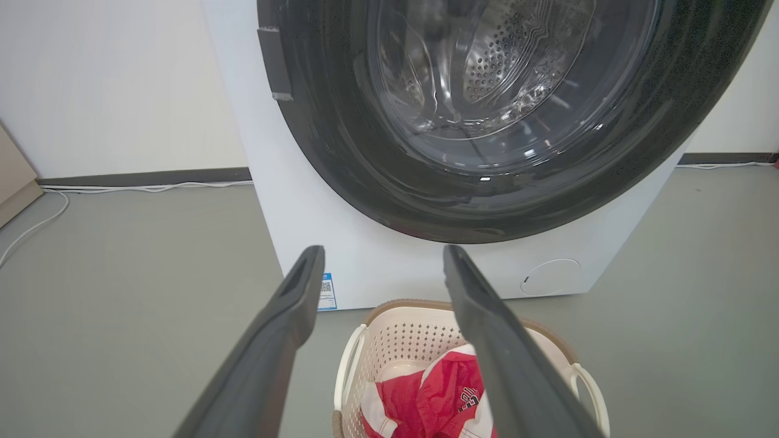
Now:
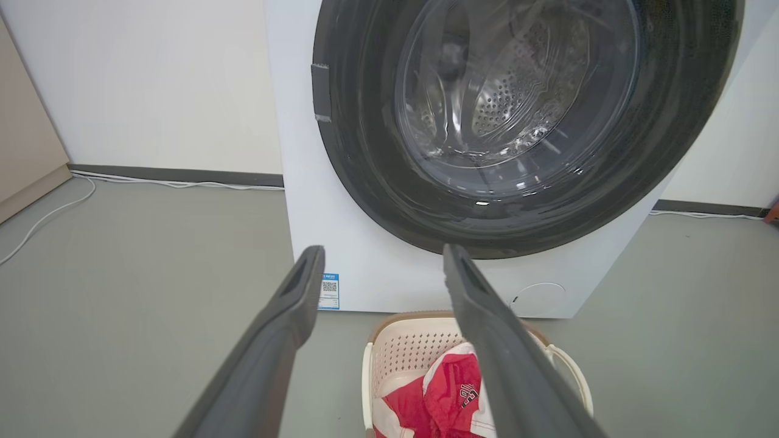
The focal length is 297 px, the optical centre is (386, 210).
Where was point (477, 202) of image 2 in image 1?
[481, 178]
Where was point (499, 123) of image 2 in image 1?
[493, 85]
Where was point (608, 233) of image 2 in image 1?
[625, 199]
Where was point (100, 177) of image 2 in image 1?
[73, 190]
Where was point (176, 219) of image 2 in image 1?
[156, 227]
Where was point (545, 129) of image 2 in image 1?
[551, 86]
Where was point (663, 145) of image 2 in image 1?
[692, 92]
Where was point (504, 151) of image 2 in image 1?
[505, 115]
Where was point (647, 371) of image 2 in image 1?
[671, 340]
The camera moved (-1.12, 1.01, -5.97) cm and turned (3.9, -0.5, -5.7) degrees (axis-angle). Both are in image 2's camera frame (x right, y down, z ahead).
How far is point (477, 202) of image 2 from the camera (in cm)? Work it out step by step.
Same point in image 1: (481, 178)
Lens distortion: small
Without the rotation = (481, 178) rotated by (-3.9, 0.5, 5.7) degrees = (485, 208)
Shift in x = 485 − 477 = 8 px, too small to triangulate
Estimated depth ≈ 43.6 cm
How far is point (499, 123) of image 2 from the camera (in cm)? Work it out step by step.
Same point in image 1: (493, 85)
Lens distortion: small
Without the rotation = (493, 85) rotated by (-3.9, 0.5, 5.7) degrees = (504, 119)
Shift in x = 504 − 499 = 5 px, too small to triangulate
Estimated depth ≈ 43.2 cm
